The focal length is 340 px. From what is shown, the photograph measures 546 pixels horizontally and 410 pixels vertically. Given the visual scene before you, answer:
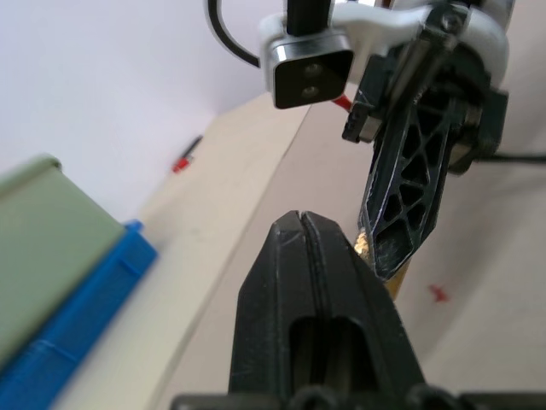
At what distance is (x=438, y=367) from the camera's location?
0.537ft

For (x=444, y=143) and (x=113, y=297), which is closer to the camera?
(x=444, y=143)

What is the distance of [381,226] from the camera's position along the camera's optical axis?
0.12 metres

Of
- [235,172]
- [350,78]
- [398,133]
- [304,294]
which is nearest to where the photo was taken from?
[304,294]

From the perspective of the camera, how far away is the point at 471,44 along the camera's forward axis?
14.3cm

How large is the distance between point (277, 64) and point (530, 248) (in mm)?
166

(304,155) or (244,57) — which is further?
(304,155)

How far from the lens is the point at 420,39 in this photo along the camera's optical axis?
0.12 metres

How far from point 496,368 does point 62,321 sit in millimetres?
399

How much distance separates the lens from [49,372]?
35.1 cm

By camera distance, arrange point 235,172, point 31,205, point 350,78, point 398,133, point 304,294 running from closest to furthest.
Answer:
point 304,294 → point 398,133 → point 350,78 → point 31,205 → point 235,172

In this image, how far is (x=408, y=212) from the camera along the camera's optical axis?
127 mm

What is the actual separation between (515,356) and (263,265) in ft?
0.48

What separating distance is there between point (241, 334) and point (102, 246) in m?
0.41

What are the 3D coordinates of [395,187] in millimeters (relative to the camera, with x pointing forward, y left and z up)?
(125, -45, 6)

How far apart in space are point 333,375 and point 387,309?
1.6 cm

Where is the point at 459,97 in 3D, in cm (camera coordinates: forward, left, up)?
(14.0, -7.7, 4.4)

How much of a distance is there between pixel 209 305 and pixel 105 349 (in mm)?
155

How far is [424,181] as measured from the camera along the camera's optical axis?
12.9 cm

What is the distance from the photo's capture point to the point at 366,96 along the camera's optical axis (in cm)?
14.2

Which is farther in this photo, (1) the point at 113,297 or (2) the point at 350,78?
(1) the point at 113,297

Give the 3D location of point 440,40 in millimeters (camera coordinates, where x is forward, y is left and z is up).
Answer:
(115, -57, 56)

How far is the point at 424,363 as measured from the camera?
6.64 inches
